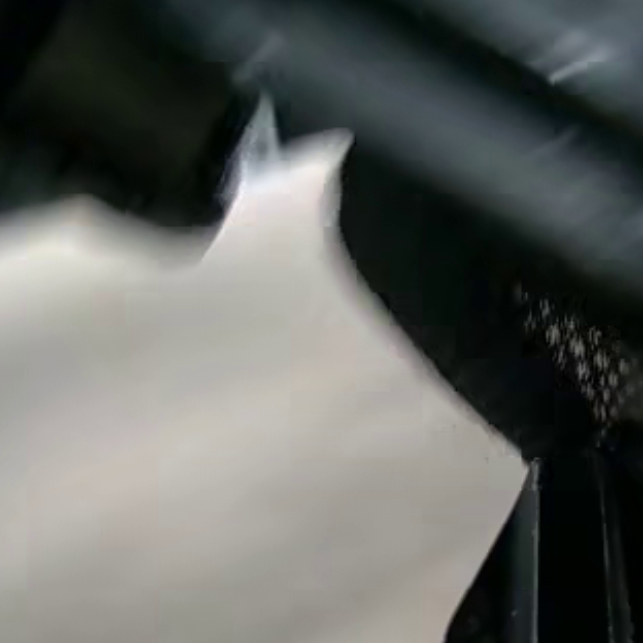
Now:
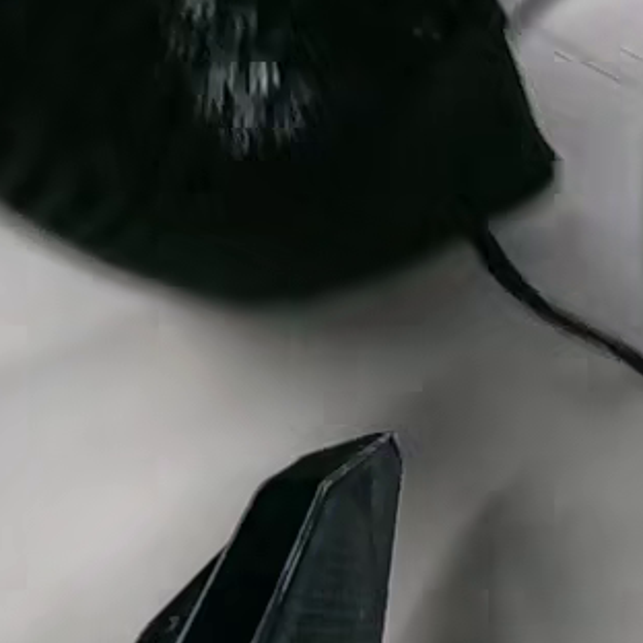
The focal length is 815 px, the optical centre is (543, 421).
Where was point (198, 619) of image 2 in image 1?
on the gripper
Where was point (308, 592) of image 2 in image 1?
on the gripper
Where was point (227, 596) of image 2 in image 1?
on the gripper
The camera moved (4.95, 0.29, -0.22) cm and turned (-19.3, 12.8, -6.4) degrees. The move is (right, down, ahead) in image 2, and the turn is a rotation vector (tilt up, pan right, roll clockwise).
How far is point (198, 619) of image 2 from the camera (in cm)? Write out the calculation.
Match in image 1: it moves with the camera, so can't triangulate
Depth ~ 6.3 cm
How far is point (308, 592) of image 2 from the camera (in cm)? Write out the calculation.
Match in image 1: it moves with the camera, so can't triangulate
Depth ~ 7.0 cm
